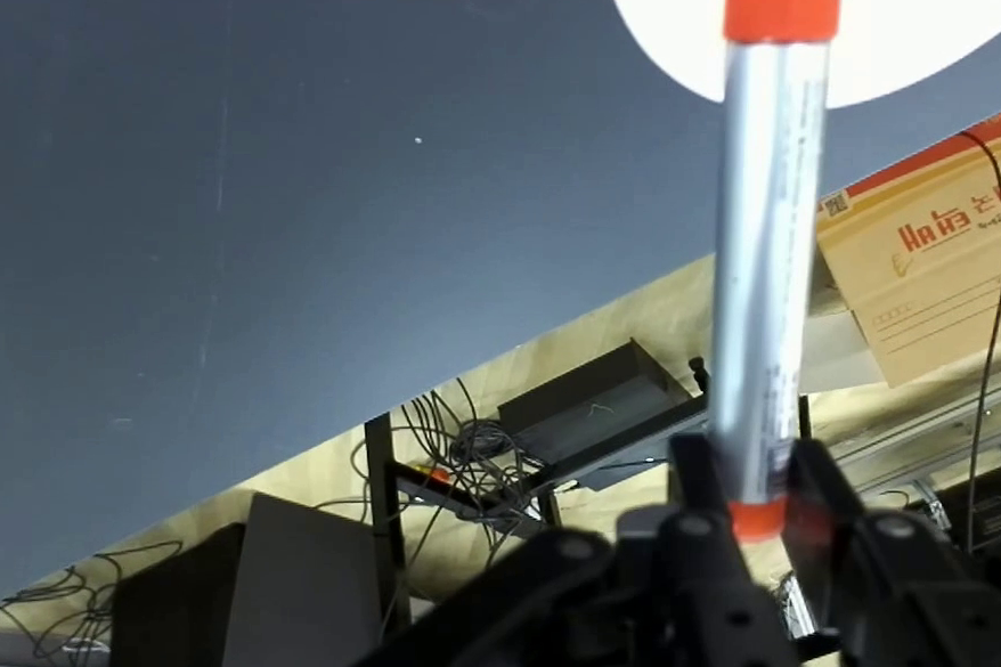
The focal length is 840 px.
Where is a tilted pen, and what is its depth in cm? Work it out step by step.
Pixel: (770, 259)
Edges: (716, 258), (808, 265)
Apparent size = sqrt((808 - 716)**2 + (265 - 258)**2) = 92 px
True size ~ 1.6 cm
Distance = focal length * true size / apparent size = 840 * 1.6 / 92 = 14.6 cm
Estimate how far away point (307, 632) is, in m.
1.969
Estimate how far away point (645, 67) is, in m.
0.274
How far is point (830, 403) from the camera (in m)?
2.231
